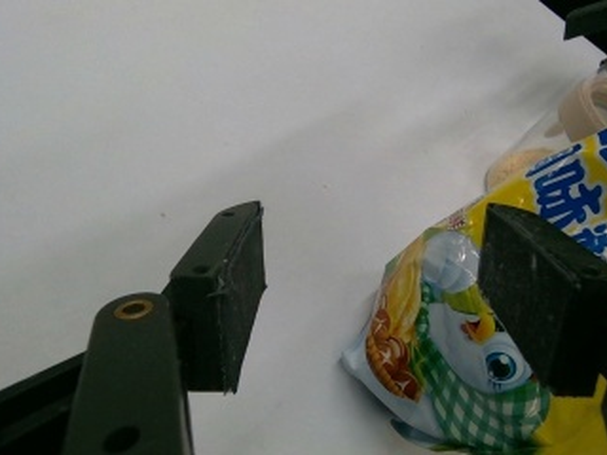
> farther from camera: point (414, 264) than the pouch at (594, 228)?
yes
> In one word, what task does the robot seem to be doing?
Grasping
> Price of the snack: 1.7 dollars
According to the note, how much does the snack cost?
The snack costs 1.7 dollars.
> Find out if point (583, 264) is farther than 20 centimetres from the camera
no
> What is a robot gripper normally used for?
Grasping and holding objects
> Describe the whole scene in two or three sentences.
A black two-fingered gripper reaches over a plain white surface. A colourful, mostly yellow package with a cartoon bird and blue lettering lies at the right, partly hidden by one of the fingers. Behind it is part of a clear container with something beige inside.
